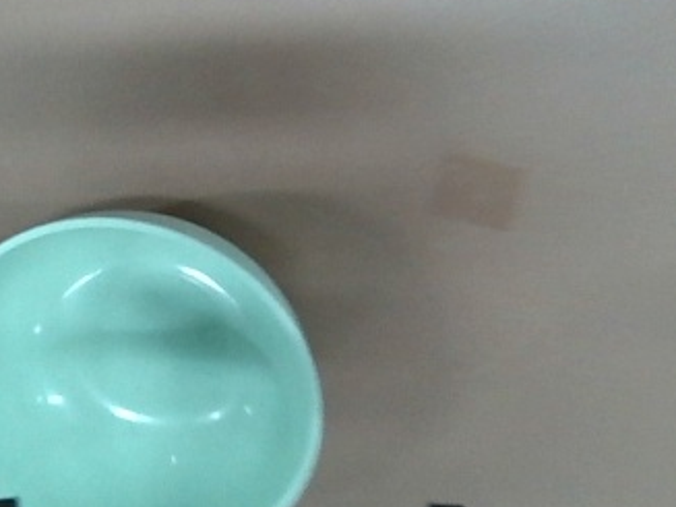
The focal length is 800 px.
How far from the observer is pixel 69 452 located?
29.1 cm

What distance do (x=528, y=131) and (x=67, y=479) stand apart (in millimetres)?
205

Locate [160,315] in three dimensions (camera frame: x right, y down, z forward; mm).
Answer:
(-66, 23, 292)

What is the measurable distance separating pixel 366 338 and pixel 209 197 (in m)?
0.080

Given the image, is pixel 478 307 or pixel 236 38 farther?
pixel 478 307

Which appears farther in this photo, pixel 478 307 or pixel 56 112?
pixel 478 307

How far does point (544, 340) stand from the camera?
1.006 ft

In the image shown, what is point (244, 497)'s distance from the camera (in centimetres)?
27.9

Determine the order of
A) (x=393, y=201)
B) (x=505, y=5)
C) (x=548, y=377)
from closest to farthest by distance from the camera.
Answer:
(x=505, y=5) < (x=393, y=201) < (x=548, y=377)

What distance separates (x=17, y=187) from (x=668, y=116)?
0.763 ft

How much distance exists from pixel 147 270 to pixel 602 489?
200mm

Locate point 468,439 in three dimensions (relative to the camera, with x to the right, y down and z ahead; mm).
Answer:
(51, 74, 323)

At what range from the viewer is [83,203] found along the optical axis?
293 millimetres

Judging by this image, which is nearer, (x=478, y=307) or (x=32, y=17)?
(x=32, y=17)

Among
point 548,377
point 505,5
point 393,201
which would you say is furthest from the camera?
point 548,377

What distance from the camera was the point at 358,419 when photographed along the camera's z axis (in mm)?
321

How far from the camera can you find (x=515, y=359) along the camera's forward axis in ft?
1.015

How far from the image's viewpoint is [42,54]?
0.898ft

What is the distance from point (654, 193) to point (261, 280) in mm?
141

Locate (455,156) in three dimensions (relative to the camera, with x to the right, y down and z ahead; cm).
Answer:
(4.1, -3.4, 28.3)

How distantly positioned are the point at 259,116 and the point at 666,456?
0.674 ft

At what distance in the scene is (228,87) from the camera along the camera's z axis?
27.6cm

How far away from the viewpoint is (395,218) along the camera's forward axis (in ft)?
0.955
